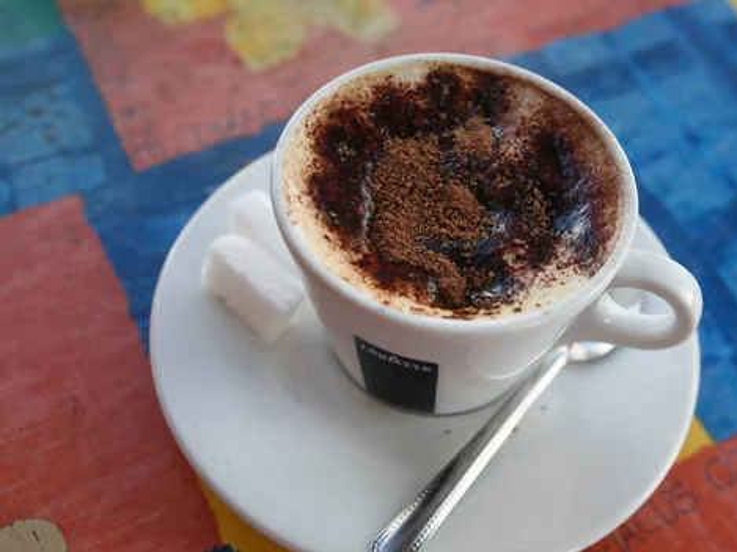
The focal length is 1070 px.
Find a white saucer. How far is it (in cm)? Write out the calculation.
Position in the image: (392, 453)
Edges: (156, 382), (656, 486)
Apparent size = √((656 - 156)² + (486 - 382)²) = 511 px
True size ≈ 13.4 cm
Depth = focal length · true size / apparent size = 1070 · 13.4 / 511 = 28.1 cm
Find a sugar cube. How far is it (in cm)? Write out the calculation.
Position in the image: (252, 285)
Edges: (211, 242), (289, 323)
Apparent size = √((289 - 211)² + (323 - 242)²) = 112 px
True size ≈ 3.0 cm
Depth = focal length · true size / apparent size = 1070 · 3.0 / 112 = 28.7 cm
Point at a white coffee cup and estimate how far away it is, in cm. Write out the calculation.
Position in the image: (483, 343)
Edges: (307, 287), (700, 302)
Apparent size = √((700 - 307)² + (302 - 287)²) = 393 px
True size ≈ 9.8 cm
Depth = focal length · true size / apparent size = 1070 · 9.8 / 393 = 26.7 cm
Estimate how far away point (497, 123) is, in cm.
29.1
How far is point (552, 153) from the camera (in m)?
0.29
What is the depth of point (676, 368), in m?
0.30
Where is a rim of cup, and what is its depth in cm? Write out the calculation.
Position in the image: (434, 320)
Edges: (271, 181), (635, 222)
Apparent size = √((635 - 271)² + (222 - 181)²) = 366 px
True size ≈ 8.7 cm
Depth = focal length · true size / apparent size = 1070 · 8.7 / 366 = 25.4 cm
